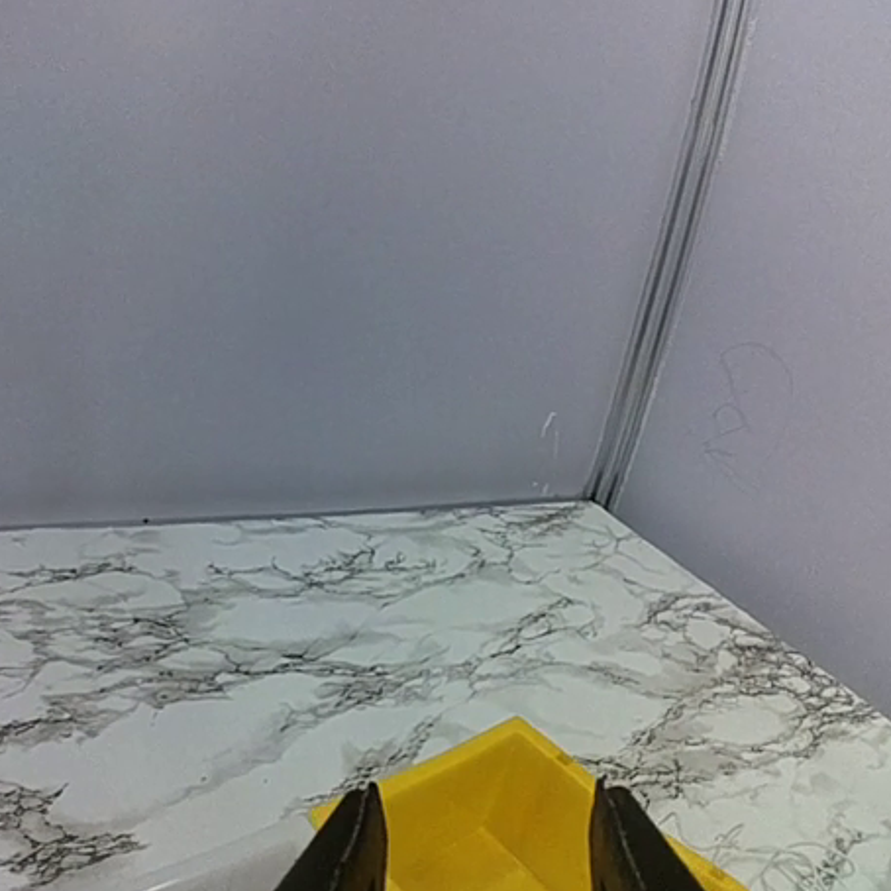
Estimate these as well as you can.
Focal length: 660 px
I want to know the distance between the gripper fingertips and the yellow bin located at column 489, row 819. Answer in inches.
10.0
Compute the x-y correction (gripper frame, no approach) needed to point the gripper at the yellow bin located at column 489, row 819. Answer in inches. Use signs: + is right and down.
[0.1, 8.1]
